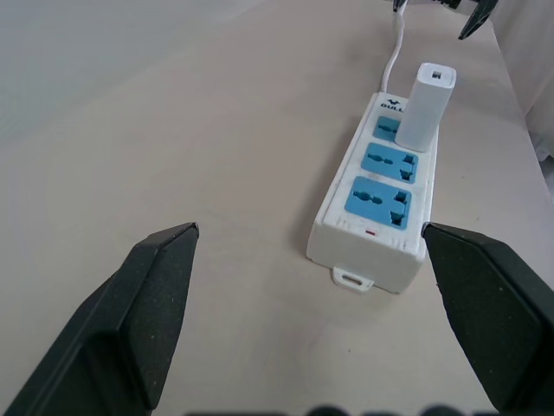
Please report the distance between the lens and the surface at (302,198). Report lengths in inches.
Roughly 8.5 inches

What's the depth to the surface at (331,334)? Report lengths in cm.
Roughly 15.7 centimetres

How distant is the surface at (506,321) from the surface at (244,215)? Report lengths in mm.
Roughly 152 millimetres

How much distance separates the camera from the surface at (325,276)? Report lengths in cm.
Roughly 18.1 centimetres

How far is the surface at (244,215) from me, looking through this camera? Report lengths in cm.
Roughly 20.2 centimetres

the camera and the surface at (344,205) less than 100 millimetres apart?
Nope

